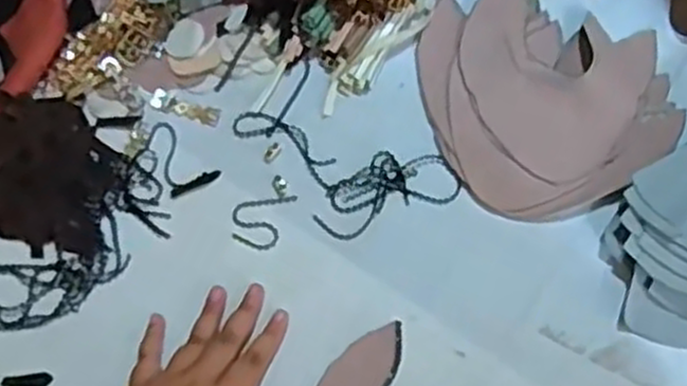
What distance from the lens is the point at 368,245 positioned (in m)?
0.65

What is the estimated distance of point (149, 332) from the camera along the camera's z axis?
2.061ft

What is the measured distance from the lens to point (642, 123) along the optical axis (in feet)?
2.11

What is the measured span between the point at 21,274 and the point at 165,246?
0.370 feet

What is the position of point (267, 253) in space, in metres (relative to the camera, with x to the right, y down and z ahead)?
(-0.059, 0.048, 0.648)

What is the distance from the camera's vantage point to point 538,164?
646mm

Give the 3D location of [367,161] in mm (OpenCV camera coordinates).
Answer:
(22, -27, 670)

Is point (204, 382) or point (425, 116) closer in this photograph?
point (204, 382)

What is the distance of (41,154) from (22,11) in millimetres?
146

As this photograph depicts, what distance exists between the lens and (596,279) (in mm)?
611

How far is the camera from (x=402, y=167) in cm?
66.3

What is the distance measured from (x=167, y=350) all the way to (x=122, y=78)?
24.4cm

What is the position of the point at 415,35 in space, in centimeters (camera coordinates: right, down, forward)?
(6.5, -14.1, 70.1)

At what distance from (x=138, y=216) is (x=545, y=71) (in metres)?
0.36

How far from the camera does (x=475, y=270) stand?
0.63 metres

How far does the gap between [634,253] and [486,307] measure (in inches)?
4.81

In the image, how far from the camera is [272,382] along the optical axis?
0.61 m

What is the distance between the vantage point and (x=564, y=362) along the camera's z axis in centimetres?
59.7

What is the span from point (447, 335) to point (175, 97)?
1.017 feet

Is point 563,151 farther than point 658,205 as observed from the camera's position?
Yes
